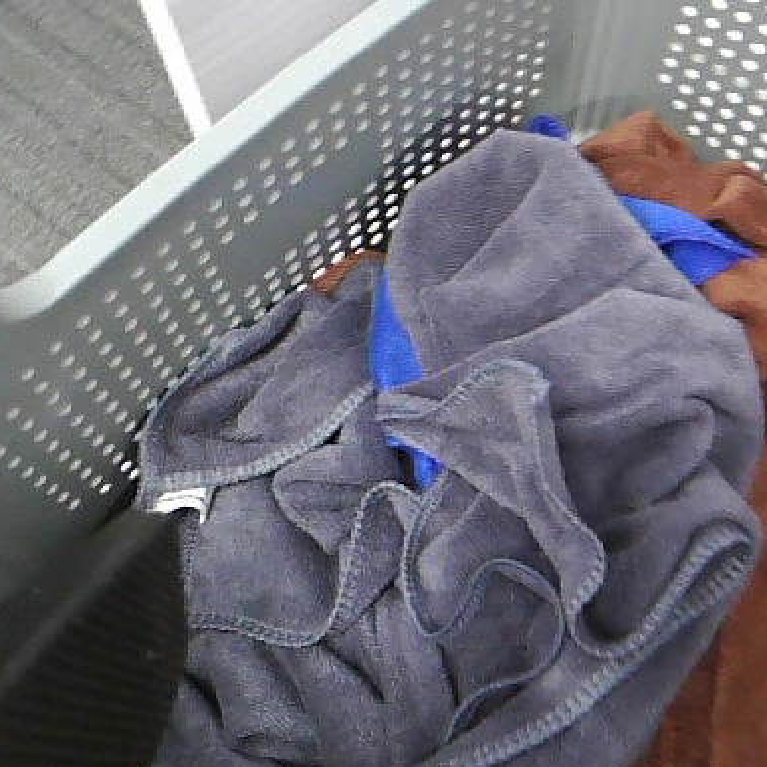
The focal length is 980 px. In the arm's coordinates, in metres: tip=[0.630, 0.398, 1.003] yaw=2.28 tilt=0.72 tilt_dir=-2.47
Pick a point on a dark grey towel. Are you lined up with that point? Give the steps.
Dark grey towel: pixel (448, 660)
Going straight down, the gripper lands at: (444, 645)
Offset right in the image ≈ 0.002 m
Offset up in the image ≈ -0.004 m
Image right, in the arm's axes = (cos(yaw), sin(yaw)) = (cos(2.28), sin(2.28)) = (-0.651, 0.759)
Image up, in the arm's axes = (-sin(yaw), cos(yaw)) = (-0.759, -0.651)
Move = offset right · image right + offset up · image up = 0.002 · (-0.651, 0.759) + (-0.004) · (-0.759, -0.651) = (0.002, 0.004) m
New position = tip + move = (0.630, 0.398) + (0.002, 0.004) = (0.632, 0.402) m
Length of the move = √(0.002² + 0.004²) = 0.004 m
Lined up (within 0.02 m)? 0.004 < 0.02, so yes
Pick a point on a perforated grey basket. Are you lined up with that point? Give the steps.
Perforated grey basket: pixel (593, 6)
Going straight down, the gripper lands at: (444, 645)
Offset right in the image ≈ 0.056 m
Offset up in the image ≈ 0.247 m
Image right, in the arm's axes = (cos(yaw), sin(yaw)) = (cos(2.28), sin(2.28)) = (-0.651, 0.759)
Image up, in the arm's axes = (-sin(yaw), cos(yaw)) = (-0.759, -0.651)
Move = offset right · image right + offset up · image up = 0.056 · (-0.651, 0.759) + 0.247 · (-0.759, -0.651) = (-0.224, -0.118) m
New position = tip + move = (0.630, 0.398) + (-0.224, -0.118) = (0.406, 0.280) m
Length of the move = √((-0.224)² + (-0.118)²) = 0.253 m
Lined up (within 0.02 m)? 0.253 ≥ 0.02, so no
